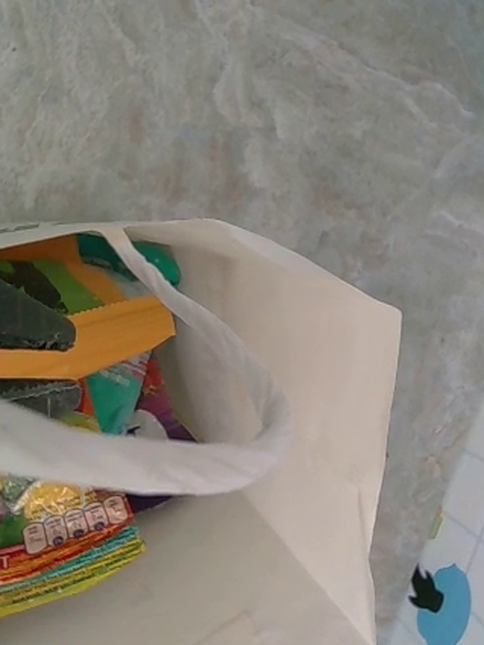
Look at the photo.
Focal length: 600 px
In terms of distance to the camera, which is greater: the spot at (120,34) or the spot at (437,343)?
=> spot at (437,343)
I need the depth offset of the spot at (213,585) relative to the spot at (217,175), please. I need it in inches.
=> -6.5
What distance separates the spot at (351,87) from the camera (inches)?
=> 16.8
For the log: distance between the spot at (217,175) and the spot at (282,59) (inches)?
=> 3.4
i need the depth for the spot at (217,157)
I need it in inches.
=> 15.7
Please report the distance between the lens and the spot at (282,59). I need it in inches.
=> 15.8
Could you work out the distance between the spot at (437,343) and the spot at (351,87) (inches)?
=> 9.0
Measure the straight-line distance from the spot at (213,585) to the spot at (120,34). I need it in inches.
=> 12.0
